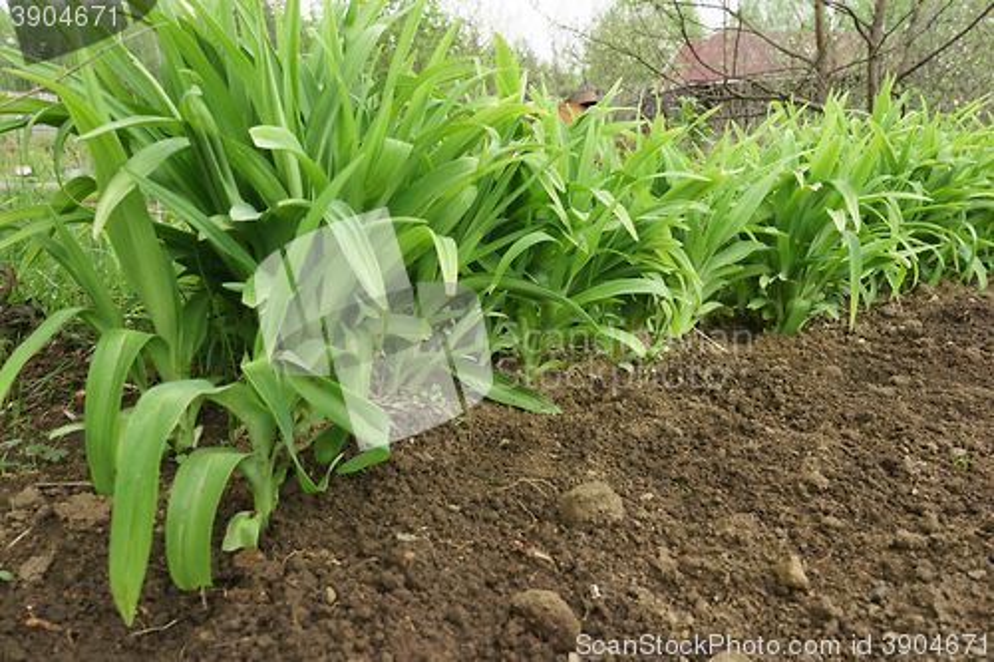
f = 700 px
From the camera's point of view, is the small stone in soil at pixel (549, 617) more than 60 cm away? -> no
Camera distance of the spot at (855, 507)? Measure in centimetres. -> 60.2
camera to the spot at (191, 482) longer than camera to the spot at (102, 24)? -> no
